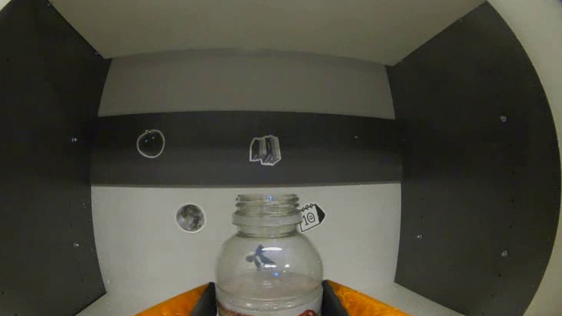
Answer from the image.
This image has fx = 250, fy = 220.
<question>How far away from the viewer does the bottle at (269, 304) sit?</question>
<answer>~99 millimetres</answer>
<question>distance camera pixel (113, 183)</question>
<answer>~289 millimetres</answer>
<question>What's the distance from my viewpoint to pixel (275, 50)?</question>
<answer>~349 millimetres</answer>
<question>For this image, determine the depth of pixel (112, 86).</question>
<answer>~303 millimetres</answer>
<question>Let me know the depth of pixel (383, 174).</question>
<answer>~364 millimetres</answer>
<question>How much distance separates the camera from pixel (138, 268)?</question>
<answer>~283 millimetres</answer>
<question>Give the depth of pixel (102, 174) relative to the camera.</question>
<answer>~286 millimetres</answer>
